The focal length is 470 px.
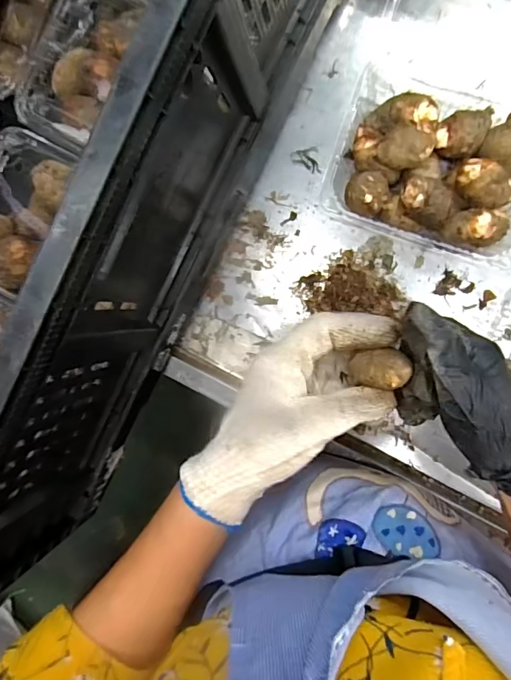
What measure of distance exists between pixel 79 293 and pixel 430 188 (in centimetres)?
26.8

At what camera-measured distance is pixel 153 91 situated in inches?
8.39

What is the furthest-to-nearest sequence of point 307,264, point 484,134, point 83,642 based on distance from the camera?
point 307,264 > point 484,134 > point 83,642

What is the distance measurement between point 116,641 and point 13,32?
1.489 feet

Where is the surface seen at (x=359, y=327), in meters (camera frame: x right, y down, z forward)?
(0.063, -0.008, 0.275)

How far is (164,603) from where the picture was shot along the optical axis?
30.1 cm

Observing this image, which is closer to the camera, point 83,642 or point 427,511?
point 83,642

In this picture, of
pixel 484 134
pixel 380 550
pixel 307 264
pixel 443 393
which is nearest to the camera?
pixel 443 393

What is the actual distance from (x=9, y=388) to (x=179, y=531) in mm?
132

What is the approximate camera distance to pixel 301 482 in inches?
14.54

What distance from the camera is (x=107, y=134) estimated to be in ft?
0.689

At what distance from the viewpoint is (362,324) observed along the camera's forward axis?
0.276 m

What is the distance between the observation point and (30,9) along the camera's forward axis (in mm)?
386

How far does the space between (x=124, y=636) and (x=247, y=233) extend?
33.1 cm

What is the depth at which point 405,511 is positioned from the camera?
34.4 cm

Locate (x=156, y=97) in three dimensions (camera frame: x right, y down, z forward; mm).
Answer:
(-45, -112, 217)

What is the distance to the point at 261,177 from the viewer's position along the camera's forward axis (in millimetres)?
433

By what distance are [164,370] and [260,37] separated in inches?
11.12

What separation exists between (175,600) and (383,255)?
1.063 feet

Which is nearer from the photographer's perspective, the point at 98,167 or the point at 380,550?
the point at 98,167

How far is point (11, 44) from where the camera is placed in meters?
0.391

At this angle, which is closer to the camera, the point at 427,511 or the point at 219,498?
the point at 219,498

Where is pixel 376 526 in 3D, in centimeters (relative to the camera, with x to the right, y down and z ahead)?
(8.9, 13.6, 33.5)
